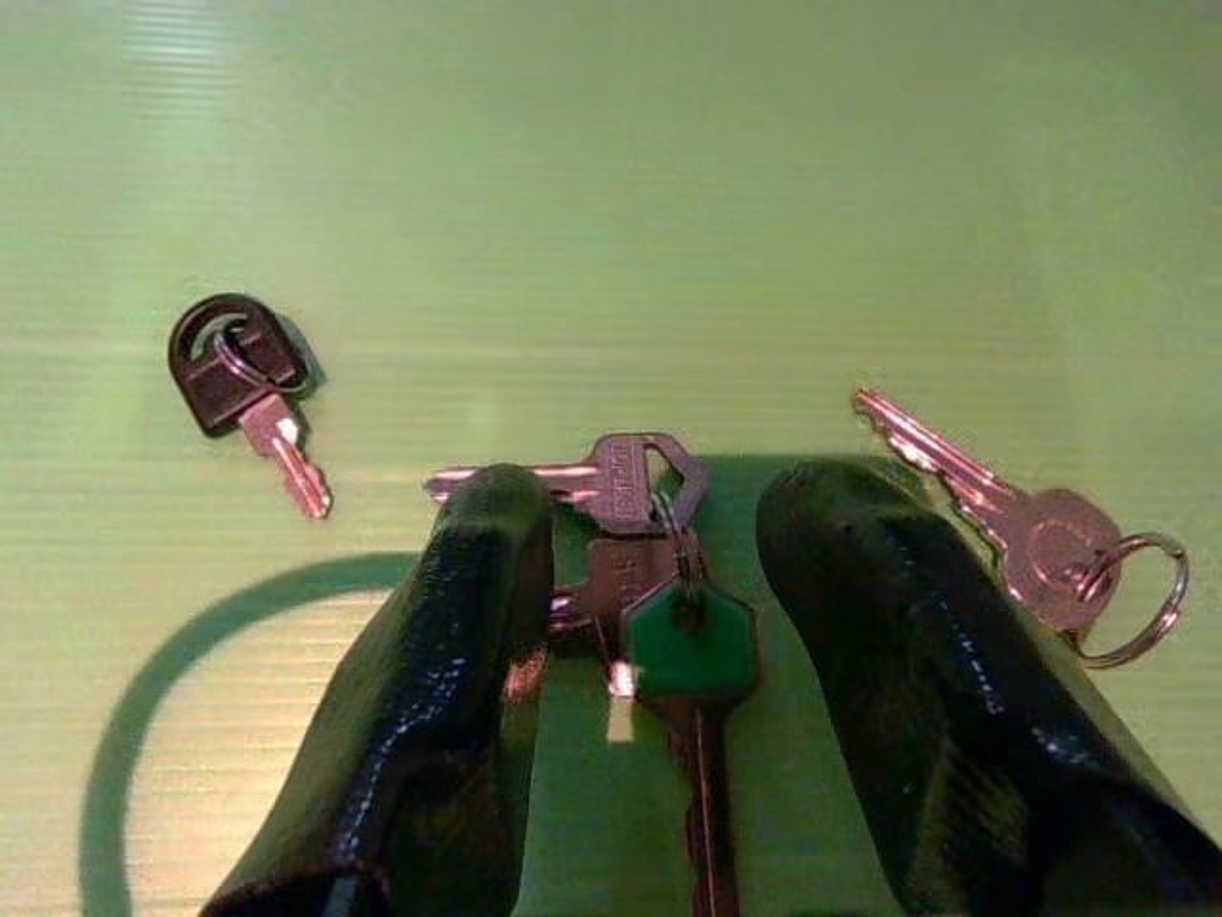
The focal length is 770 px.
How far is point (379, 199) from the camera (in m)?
0.150
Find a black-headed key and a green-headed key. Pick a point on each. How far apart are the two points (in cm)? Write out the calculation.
Black-headed key: pixel (235, 363), depth ≈ 12.7 cm
Green-headed key: pixel (690, 635), depth ≈ 11.6 cm
Gap across the image ≈ 8.5 cm
Depth gap = 12.7 - 11.6 = 1.1 cm
Straight-line distance = sqrt(gap across the image^2 + depth gap^2) = sqrt(8.5^2 + 1.1^2) = 8.6 cm
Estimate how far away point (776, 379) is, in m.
0.142
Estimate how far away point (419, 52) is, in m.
0.165
